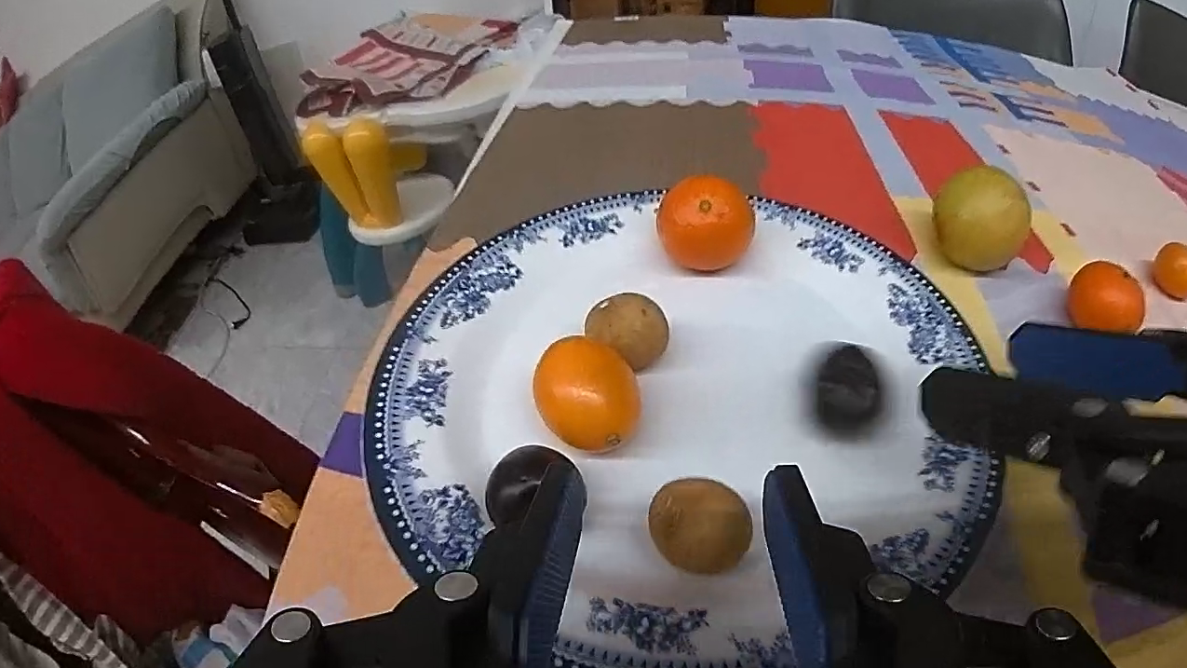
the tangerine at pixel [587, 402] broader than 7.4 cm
Nope

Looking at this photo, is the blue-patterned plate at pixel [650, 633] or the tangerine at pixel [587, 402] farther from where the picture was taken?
the tangerine

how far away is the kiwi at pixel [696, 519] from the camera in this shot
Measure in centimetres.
Around 13.4 cm.

